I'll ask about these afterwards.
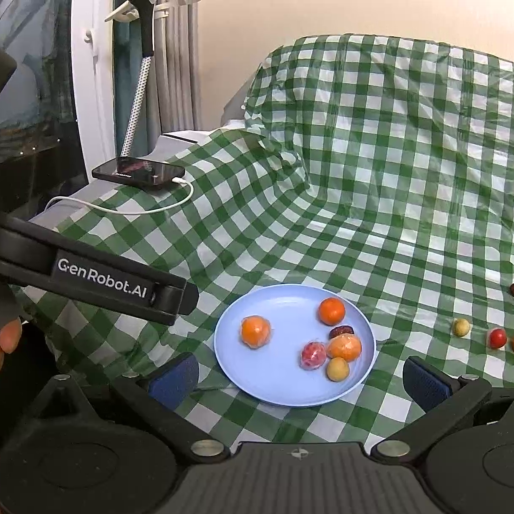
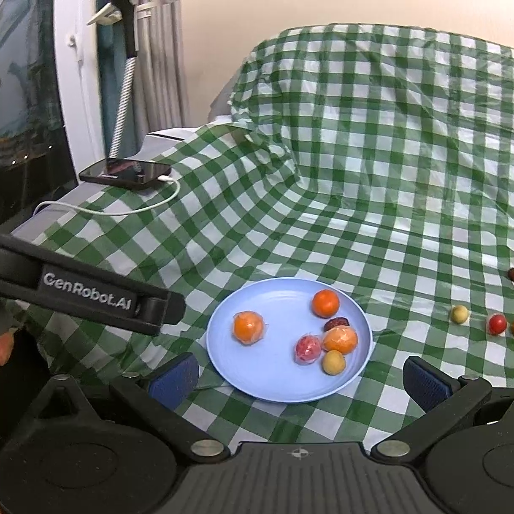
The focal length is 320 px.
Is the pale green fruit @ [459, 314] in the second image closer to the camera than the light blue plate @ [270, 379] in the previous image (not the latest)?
No.
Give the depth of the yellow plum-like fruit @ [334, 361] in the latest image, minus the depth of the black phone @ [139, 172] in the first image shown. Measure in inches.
-3.0
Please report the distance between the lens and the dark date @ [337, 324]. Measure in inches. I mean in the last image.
15.3
